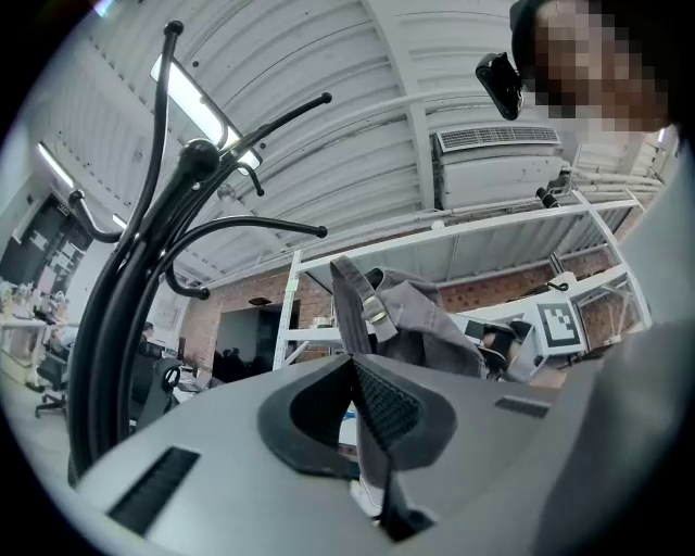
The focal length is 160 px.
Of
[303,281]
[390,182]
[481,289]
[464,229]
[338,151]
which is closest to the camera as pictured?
[464,229]

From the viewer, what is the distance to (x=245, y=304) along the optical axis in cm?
207.0

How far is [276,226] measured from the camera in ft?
0.71

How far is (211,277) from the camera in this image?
109.86 inches

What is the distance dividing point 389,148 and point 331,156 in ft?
1.72

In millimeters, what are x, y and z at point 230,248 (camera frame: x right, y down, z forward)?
(-1906, -454, 2307)

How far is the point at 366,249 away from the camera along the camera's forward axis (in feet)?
2.82

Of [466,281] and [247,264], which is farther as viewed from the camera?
[247,264]

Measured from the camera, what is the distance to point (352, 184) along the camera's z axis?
5.037ft

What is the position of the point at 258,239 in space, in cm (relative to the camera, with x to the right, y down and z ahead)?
(-120.0, -49.3, 201.4)

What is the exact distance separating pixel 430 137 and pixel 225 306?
11.171 feet

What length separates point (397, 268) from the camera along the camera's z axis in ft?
3.34

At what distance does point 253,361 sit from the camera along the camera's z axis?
106.4 cm

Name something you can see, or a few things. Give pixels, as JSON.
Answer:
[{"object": "metal buckle", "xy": [375, 310]}]

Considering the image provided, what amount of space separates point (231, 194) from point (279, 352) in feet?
4.44

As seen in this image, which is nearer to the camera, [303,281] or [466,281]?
[466,281]

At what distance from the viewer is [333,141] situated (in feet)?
3.88

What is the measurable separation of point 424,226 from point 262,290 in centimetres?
212.0
